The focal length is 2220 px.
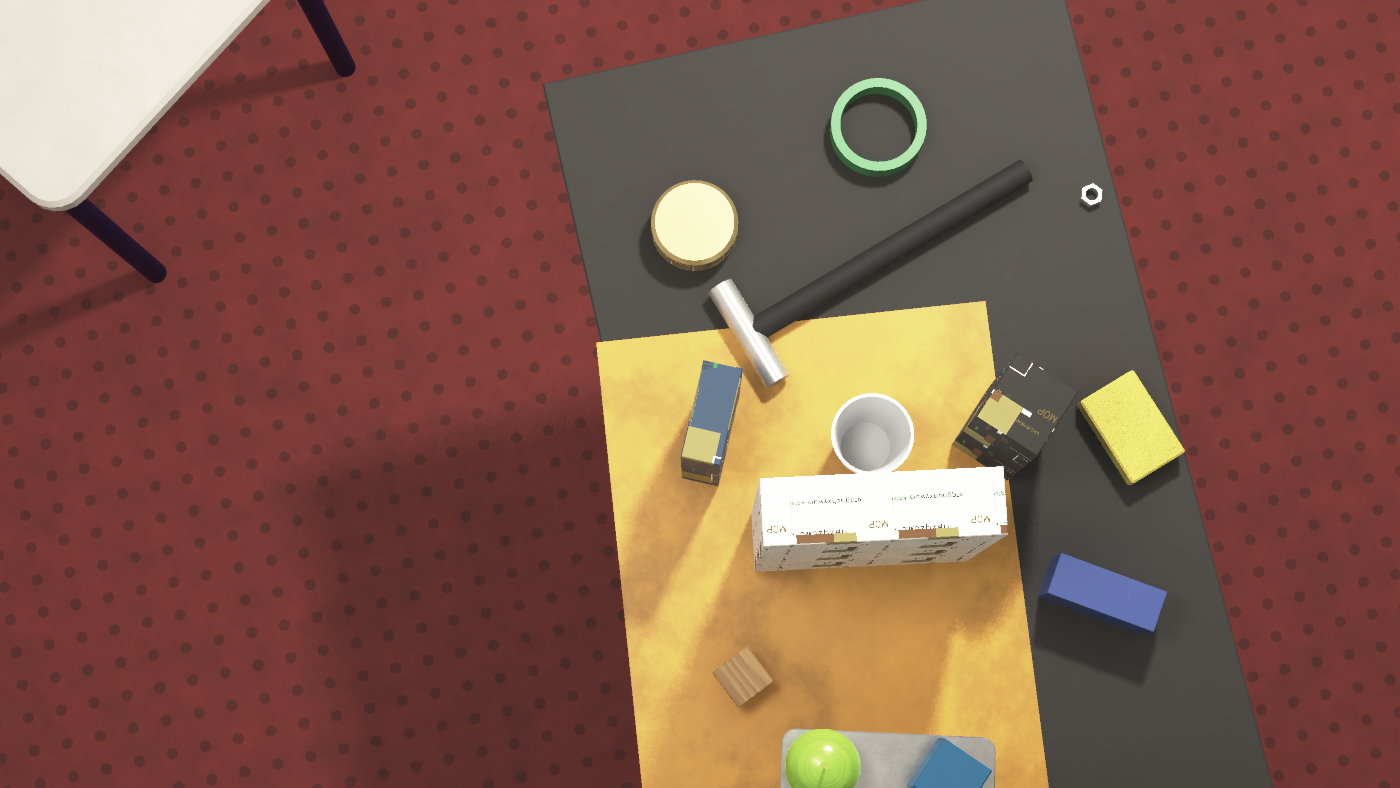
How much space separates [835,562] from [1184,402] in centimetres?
105.4

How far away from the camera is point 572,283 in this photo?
300.0cm

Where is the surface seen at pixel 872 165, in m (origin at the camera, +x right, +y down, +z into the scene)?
(0.169, -0.224, 2.179)

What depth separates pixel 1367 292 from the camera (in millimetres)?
3000

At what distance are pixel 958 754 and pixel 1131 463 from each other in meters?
0.393

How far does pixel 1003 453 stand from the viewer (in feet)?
6.712

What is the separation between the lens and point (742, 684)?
82.12 inches

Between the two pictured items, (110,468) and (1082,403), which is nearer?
(1082,403)

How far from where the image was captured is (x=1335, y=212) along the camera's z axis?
301.6cm

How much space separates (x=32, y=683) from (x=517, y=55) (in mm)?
1059

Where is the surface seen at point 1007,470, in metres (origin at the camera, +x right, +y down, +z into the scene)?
(0.292, 0.073, 2.108)

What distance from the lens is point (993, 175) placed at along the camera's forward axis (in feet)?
7.162

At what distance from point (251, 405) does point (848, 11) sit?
0.973 metres

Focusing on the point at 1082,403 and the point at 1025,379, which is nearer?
the point at 1025,379

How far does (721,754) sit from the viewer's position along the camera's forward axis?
2117mm

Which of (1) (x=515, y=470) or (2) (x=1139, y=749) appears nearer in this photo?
(2) (x=1139, y=749)

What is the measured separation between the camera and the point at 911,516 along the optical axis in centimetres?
185.4
